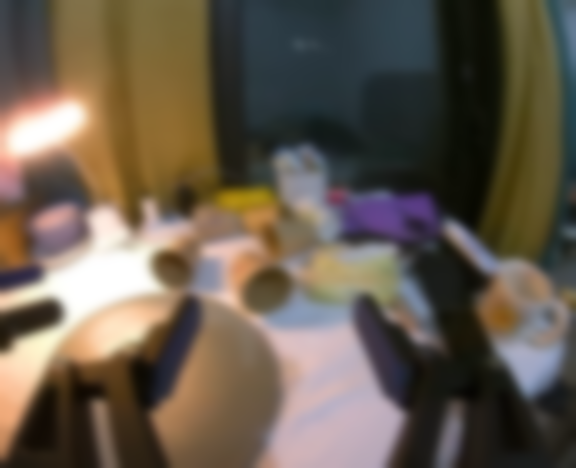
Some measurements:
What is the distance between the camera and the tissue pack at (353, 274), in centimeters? 33.7 centimeters
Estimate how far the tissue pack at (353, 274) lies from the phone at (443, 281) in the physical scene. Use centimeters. 14.8 centimeters
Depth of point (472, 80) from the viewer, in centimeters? 64.9 centimeters
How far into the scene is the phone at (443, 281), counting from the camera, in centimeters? 34.3 centimeters
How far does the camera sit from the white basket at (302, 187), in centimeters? 52.6 centimeters
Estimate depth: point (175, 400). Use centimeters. 22.1 centimeters
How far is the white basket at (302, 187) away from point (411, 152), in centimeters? 61.0 centimeters
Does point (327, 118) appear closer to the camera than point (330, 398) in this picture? Nope
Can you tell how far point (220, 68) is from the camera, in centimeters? 49.8 centimeters
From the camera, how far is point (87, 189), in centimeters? 48.2 centimeters
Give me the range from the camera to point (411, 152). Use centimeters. 88.9 centimeters
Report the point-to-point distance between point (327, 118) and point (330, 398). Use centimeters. 67.1 centimeters
